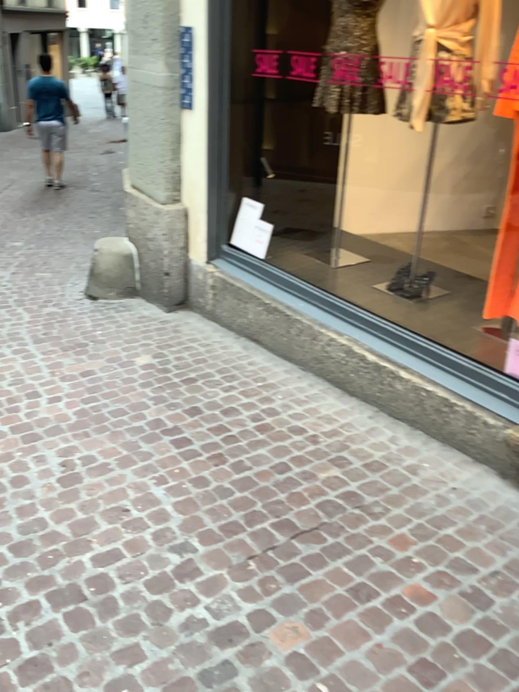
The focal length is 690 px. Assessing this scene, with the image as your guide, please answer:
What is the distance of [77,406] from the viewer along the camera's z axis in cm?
340

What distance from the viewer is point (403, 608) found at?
6.93ft

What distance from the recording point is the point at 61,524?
8.28 ft

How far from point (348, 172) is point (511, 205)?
1.86 metres

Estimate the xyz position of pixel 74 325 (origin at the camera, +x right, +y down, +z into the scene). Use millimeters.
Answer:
(-1186, -131, 4435)

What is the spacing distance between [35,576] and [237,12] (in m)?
3.25

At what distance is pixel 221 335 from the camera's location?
13.9 ft

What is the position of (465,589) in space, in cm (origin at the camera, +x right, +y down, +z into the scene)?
(65, 77, 218)

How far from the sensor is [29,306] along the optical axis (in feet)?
15.7

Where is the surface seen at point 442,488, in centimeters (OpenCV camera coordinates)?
(72, 56, 270)

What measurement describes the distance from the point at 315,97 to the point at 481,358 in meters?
1.63

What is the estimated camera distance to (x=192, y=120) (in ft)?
13.7

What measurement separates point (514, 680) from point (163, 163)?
11.9 ft

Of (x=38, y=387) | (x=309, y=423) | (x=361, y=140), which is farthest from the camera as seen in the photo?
(x=361, y=140)

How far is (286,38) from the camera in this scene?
13.5ft

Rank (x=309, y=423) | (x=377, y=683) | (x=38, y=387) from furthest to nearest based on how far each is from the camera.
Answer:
(x=38, y=387), (x=309, y=423), (x=377, y=683)

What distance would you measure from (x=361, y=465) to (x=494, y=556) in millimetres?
702

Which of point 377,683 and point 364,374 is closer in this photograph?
point 377,683

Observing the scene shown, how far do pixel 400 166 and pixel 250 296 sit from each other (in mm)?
1668

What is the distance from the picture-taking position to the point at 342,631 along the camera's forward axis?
6.67 feet

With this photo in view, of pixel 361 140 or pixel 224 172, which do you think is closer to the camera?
pixel 224 172

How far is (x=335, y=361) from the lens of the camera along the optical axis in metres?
3.52

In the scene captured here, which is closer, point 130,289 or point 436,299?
point 436,299
